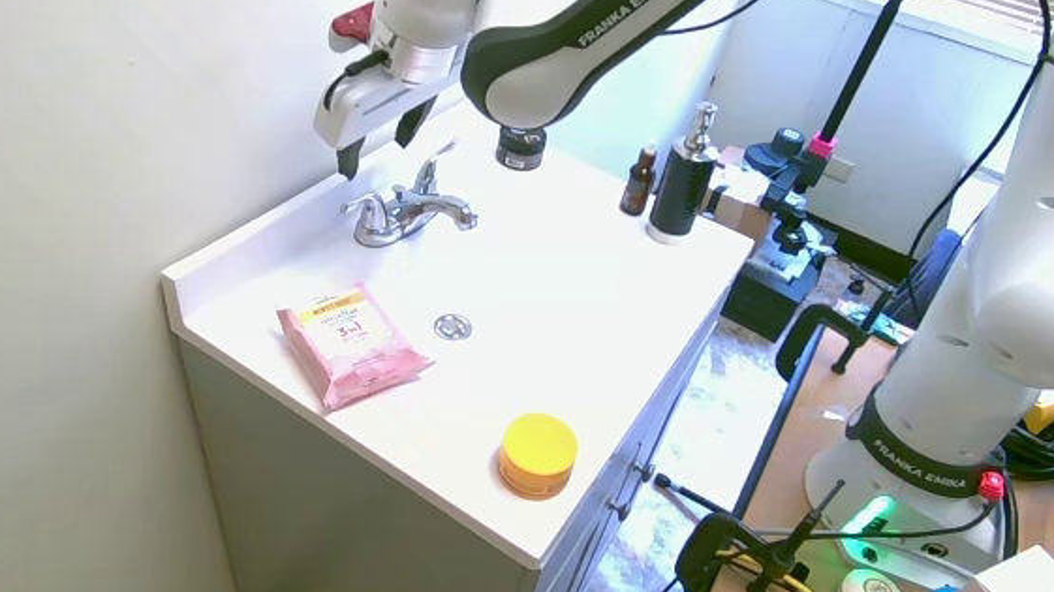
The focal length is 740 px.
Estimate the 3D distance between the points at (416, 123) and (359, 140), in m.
0.103
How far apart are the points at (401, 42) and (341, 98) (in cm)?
7.6
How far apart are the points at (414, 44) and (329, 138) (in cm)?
12.6
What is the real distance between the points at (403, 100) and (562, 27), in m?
0.250
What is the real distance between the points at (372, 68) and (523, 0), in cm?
16.2
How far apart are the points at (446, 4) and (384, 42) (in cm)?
8.1
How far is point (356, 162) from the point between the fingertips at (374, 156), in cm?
6.2
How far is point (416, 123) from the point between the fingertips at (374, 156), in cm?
6.4
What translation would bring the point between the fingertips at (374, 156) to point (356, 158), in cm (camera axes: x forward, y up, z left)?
-6.7, -1.6, 0.9
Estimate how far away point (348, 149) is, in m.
0.790
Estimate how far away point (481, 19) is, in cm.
61.5
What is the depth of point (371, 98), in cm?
69.8
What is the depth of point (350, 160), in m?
0.806
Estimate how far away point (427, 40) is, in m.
0.662
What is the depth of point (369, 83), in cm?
69.0
